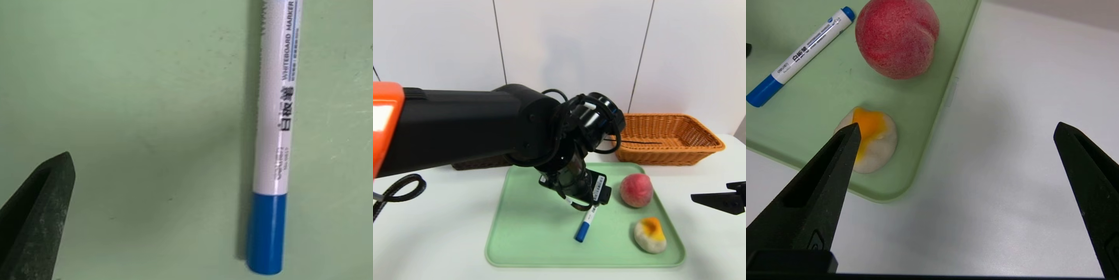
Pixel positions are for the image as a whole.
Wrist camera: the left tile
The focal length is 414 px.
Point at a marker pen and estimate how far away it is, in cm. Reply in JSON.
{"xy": [280, 107], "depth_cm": 17.3}
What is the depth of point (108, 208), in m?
0.195
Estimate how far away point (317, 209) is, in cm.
19.9
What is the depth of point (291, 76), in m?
0.172
